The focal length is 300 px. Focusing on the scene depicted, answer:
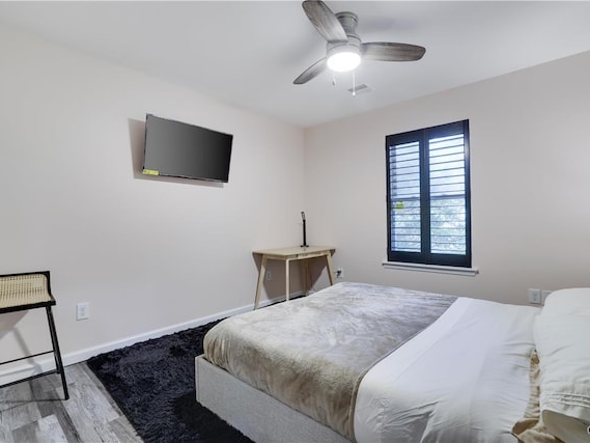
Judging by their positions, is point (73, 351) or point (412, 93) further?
point (412, 93)

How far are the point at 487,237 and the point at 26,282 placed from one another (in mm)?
3683

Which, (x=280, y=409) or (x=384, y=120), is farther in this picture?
(x=384, y=120)

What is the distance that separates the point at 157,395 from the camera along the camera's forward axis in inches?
70.2

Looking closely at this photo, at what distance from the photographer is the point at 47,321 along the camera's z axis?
83.3 inches

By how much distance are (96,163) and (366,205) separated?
2752 millimetres

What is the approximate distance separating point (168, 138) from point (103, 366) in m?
1.89

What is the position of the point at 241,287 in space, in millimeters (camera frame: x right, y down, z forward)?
(-621, 763, 3415)

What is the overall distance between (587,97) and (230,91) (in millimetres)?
3041

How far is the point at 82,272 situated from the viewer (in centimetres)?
229

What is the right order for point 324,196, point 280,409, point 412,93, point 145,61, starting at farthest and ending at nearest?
point 324,196
point 412,93
point 145,61
point 280,409

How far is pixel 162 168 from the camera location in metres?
2.65

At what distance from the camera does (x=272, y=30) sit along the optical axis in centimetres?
204

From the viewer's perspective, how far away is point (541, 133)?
254 cm

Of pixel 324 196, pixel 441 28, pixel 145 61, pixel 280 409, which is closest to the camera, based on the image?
pixel 280 409

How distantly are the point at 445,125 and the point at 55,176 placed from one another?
347cm

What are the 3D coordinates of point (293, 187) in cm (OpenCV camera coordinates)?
(-2, -47, 410)

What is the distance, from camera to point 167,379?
1969mm

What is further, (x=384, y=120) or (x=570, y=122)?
(x=384, y=120)

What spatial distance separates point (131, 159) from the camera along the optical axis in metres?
2.55

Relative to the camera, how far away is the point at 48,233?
2.13 m

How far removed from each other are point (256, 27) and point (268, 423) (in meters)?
2.32

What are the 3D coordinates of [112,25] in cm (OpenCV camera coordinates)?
(-122, -131, 198)
